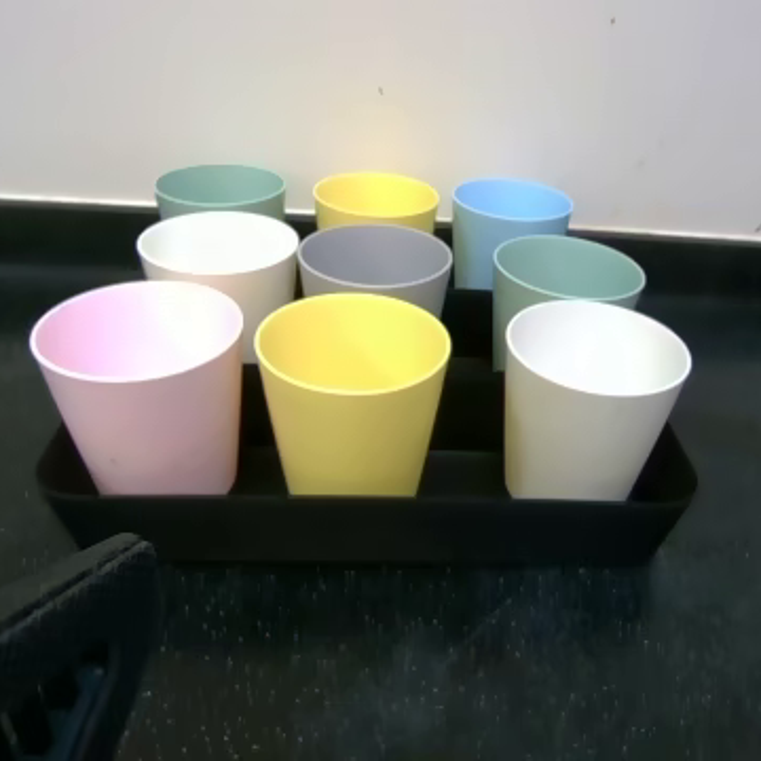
Along the tool axis, the black tray at pixel <459, 525> sits beyond the tool tip by 16.1 cm.
Relative to my fingers, the pink cup at pixel <136, 351> is on my left.
Measured left/right from the fingertips, the yellow cup at pixel <351, 347> sits 6.0 cm left.
Ignoring sideways offset, the pink cup at pixel <136, 351> is ahead of the fingertips along the gripper's axis by 19.7 cm.
